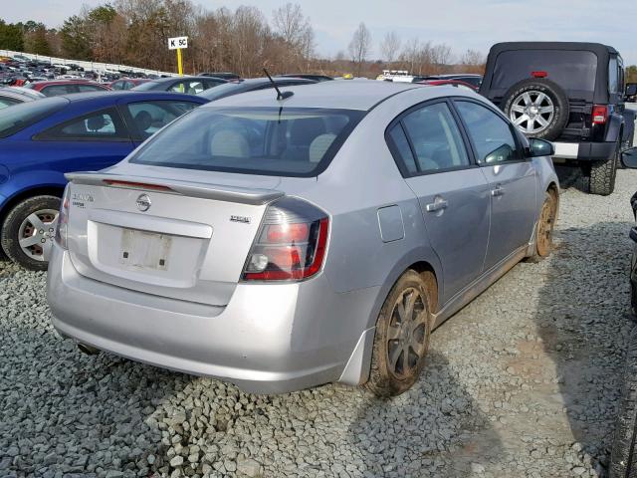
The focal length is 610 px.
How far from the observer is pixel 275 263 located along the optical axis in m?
2.46

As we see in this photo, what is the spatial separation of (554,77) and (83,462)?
7979 millimetres

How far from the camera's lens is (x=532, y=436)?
291 cm

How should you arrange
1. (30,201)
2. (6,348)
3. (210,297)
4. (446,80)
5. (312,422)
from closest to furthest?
(210,297) < (312,422) < (6,348) < (30,201) < (446,80)

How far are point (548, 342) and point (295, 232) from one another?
2.28 meters

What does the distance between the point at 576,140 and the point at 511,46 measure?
1859 mm

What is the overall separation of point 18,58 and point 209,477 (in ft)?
283

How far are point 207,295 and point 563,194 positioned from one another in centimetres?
772

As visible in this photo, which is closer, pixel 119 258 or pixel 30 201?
pixel 119 258

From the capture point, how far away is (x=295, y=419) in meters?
3.04

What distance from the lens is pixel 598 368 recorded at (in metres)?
3.56

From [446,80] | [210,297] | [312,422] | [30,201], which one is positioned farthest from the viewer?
[446,80]

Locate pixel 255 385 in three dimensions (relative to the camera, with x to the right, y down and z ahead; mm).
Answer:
(-262, 607, 2525)

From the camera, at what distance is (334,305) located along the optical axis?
258 cm

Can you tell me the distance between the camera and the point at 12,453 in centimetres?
271

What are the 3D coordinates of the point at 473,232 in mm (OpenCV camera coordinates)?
(939, -39, 3701)

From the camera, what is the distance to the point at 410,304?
10.3ft

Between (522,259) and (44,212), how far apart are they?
4.12 m

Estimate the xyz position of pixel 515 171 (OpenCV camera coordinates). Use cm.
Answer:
(142, -49, 441)

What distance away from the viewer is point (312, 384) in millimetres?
2646

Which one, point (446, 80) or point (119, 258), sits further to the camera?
point (446, 80)

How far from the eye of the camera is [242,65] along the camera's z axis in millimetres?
72188

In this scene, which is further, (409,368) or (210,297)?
(409,368)
